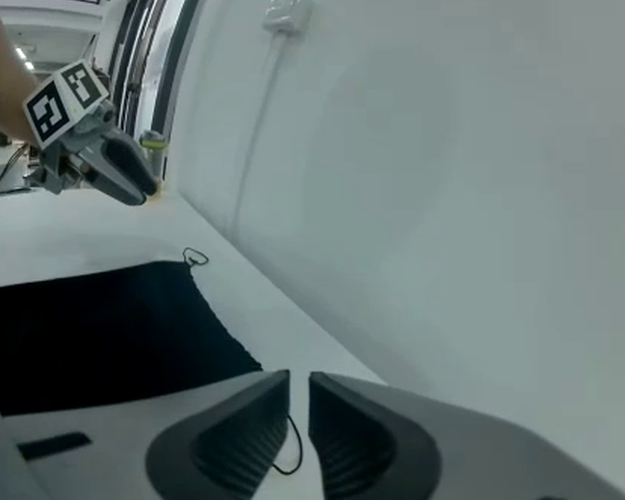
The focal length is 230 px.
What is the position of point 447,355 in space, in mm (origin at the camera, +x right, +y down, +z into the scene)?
(215, 165, 313)

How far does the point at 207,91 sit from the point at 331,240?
1.752 feet

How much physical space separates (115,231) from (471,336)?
0.637 m

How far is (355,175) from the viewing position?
353 mm

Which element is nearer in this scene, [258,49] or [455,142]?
[455,142]

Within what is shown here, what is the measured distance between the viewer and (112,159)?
236 millimetres

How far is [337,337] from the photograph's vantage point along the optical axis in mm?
413

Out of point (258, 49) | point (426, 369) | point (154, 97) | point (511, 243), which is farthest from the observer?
point (154, 97)

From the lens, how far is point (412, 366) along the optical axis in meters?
0.344

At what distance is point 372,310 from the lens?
37.2cm

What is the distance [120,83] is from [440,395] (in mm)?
3363

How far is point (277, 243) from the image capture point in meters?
0.461

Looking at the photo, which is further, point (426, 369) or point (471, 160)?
point (426, 369)

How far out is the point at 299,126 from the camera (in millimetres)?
389

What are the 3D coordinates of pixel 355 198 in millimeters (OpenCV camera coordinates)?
(69, -82, 359)

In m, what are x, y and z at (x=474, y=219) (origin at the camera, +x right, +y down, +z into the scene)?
(0.219, -0.041, 0.272)

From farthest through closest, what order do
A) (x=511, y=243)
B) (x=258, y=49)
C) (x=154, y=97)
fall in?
(x=154, y=97), (x=258, y=49), (x=511, y=243)

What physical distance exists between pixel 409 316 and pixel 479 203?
19.5cm

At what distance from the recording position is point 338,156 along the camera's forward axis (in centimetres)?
36.1

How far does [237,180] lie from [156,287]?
0.324 meters

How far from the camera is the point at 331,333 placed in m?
0.419

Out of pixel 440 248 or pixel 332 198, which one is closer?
pixel 440 248

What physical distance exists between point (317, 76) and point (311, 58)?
0.045 m
